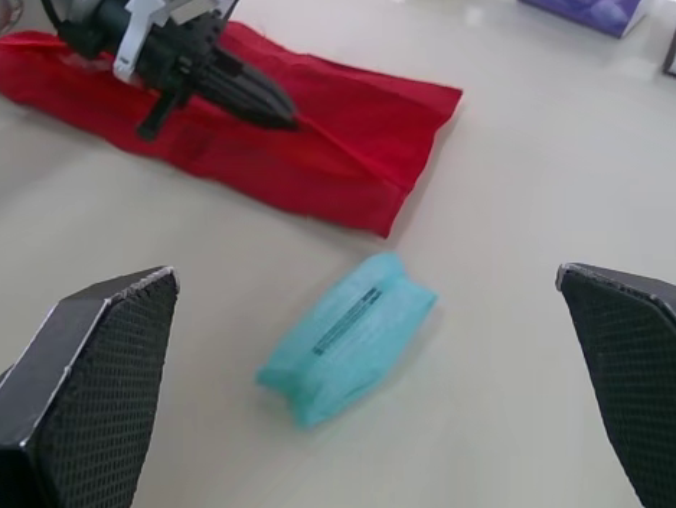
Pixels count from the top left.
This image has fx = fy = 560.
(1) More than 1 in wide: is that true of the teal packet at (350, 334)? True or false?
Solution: true
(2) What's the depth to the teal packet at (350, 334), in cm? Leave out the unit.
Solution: 28.0
